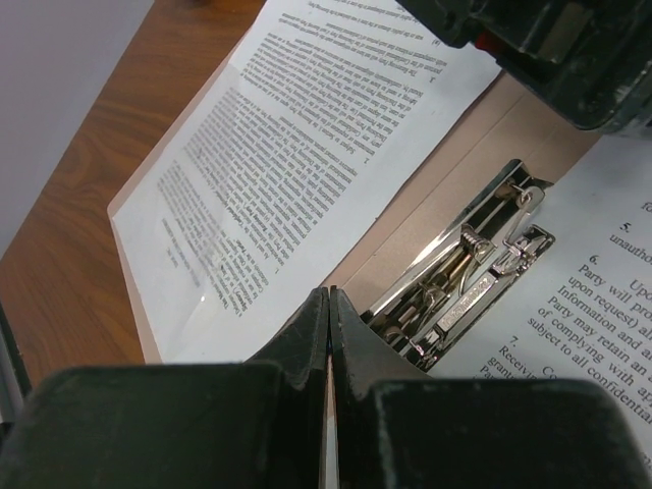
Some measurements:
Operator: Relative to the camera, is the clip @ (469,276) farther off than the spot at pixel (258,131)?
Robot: Nope.
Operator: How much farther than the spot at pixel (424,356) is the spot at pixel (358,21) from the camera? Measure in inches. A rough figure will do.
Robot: 4 in.
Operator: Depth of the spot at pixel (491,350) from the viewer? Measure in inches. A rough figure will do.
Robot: 6 in.
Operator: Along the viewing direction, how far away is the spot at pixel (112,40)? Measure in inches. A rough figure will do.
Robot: 20 in.
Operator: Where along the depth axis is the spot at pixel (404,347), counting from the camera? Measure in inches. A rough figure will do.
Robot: 7 in.
